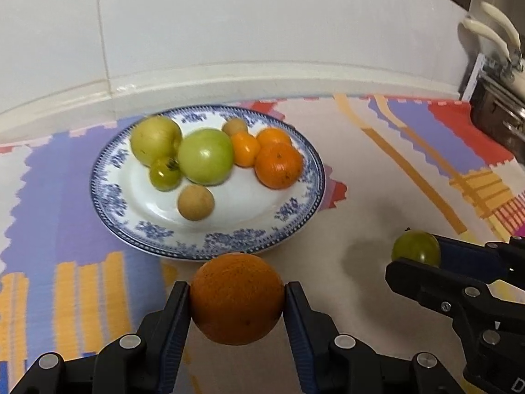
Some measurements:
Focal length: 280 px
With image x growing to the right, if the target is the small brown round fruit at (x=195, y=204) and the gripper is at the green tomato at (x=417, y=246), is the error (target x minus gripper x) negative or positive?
negative
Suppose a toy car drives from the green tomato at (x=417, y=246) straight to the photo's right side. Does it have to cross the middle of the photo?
no
